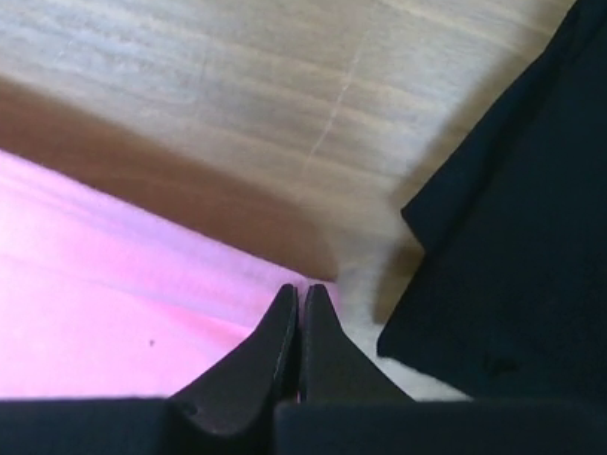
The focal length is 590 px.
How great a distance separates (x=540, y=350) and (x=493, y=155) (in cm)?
6.2

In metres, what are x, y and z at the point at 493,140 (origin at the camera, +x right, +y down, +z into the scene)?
(0.057, -0.026, 0.174)

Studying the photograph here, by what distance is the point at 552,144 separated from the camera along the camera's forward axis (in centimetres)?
16.0

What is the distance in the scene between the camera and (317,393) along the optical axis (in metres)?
0.082

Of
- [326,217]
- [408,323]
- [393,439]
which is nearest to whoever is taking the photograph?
[393,439]

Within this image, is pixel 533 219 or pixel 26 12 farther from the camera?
pixel 26 12

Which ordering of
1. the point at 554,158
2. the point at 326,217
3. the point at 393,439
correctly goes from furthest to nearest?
the point at 326,217
the point at 554,158
the point at 393,439

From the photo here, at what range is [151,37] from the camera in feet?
0.650

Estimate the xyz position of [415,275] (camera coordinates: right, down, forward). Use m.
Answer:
(0.038, 0.016, 0.196)

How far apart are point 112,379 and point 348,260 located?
9.8 centimetres

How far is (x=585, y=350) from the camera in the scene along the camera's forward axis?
0.574ft

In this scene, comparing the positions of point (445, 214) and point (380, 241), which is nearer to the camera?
point (445, 214)

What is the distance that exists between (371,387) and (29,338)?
0.564 ft

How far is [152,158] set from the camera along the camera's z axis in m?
0.207

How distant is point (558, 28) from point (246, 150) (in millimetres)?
107

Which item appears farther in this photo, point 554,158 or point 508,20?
point 508,20

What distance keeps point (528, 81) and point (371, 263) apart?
0.268 ft

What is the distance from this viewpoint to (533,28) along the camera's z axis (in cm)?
19.1

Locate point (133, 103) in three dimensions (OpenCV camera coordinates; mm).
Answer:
(-58, -43, 203)

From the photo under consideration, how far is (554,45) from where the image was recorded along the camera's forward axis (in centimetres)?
16.9

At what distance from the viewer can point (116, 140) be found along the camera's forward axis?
20.7 centimetres

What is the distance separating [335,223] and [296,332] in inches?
3.78

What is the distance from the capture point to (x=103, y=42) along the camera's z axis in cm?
19.9
